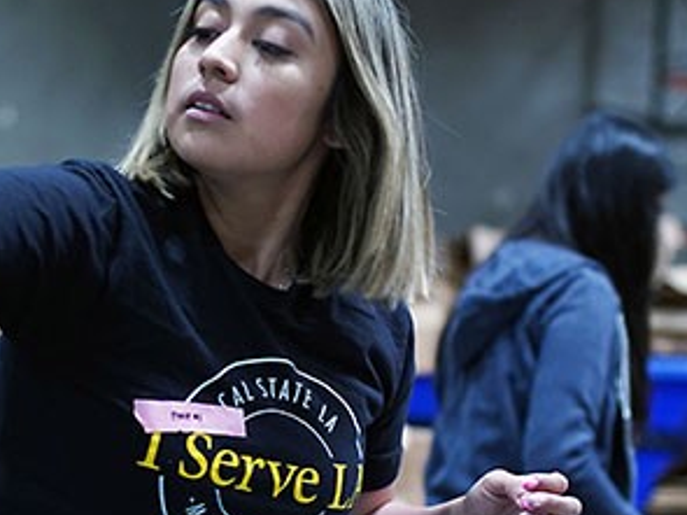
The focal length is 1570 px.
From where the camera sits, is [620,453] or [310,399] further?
[620,453]

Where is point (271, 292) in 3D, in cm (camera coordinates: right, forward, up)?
(-7, 162, -4)

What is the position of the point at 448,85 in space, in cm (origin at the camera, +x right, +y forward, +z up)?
(52, 798, 86)

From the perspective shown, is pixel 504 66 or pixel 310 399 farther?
pixel 504 66

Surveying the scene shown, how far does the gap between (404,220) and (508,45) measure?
6.63 metres

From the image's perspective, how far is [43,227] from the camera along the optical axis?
4.62 ft

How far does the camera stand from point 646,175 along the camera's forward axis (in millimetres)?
2838

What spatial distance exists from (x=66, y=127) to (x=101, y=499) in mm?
5216

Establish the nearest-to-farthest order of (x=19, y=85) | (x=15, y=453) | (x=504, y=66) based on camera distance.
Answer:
(x=15, y=453)
(x=19, y=85)
(x=504, y=66)

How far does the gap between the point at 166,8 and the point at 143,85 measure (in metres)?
0.41

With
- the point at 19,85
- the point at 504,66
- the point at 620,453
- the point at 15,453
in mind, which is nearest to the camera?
the point at 15,453

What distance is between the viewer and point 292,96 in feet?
5.41

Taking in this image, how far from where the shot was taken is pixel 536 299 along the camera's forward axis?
108 inches

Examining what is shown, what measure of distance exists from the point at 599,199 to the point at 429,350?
8.46 ft

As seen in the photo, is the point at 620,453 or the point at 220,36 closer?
the point at 220,36

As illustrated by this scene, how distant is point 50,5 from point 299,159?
5048mm

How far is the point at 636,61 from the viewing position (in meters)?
8.97

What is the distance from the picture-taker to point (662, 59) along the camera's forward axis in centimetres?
888

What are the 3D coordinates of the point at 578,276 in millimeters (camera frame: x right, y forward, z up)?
(399, 2727, -32)

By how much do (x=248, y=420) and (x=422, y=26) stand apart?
6.54m

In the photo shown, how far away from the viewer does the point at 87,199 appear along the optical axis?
1486mm

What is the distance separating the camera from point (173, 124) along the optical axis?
1626 mm

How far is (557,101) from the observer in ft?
28.0
